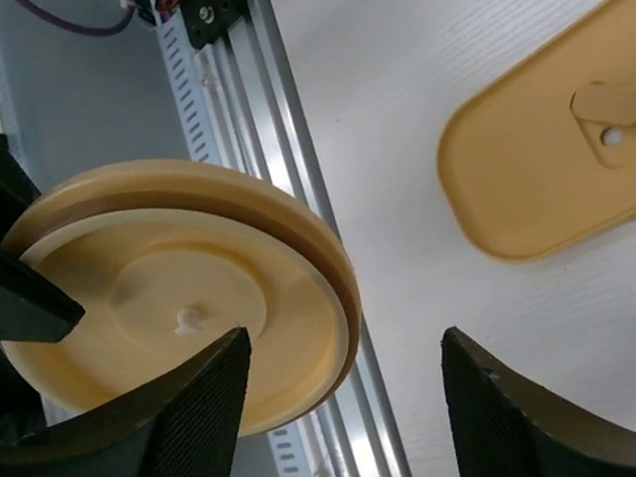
> Of pixel (594, 235) and pixel (137, 104), which one is farther from the camera?
Pixel (137, 104)
> Of pixel (255, 86) and pixel (414, 61), which one is farther from the camera?
Pixel (255, 86)
> Of pixel (105, 192) and pixel (259, 130), which one is farther from the camera?
Pixel (259, 130)
> Distance of pixel (414, 61) relative to pixel (259, 130)? In inches, please.
5.9 inches
> If you measured straight from pixel (139, 122) to pixel (105, 192) with a ruler, what would you get? In inches, please.
17.8 inches
> For this image, determine the depth of pixel (139, 122). In inches, please.
21.6 inches
